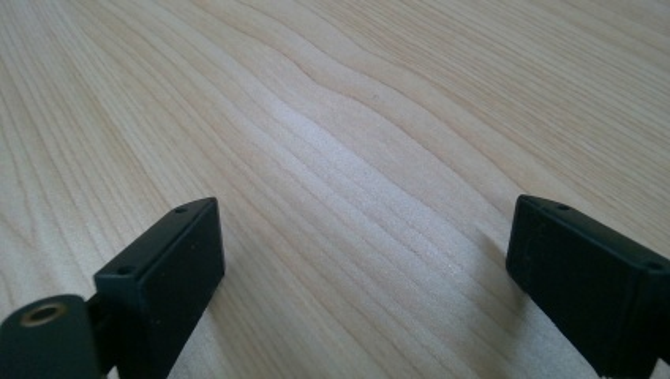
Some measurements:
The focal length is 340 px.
[request] Work out whether pixel (653, 67) or pixel (222, 163) is the more distant one.
[reply] pixel (653, 67)
[request] Work out whether pixel (98, 228) or pixel (209, 108) is the more distant one.
[reply] pixel (209, 108)
[request] Work out whether pixel (237, 78) or pixel (424, 207) is the more distant one.
[reply] pixel (237, 78)
[request] how far away is pixel (308, 139) from the camera in this shot
[reply] 12.2 cm
[request] Compute the norm of the vector from pixel (209, 108) to pixel (308, 139).
[reply] 4.1 cm
[request] Pixel (653, 67) is how far from pixel (424, 207)?
[reply] 11.9 cm
[request] how far is pixel (222, 163) from pixel (237, 78) in real life
[reply] 4.0 cm
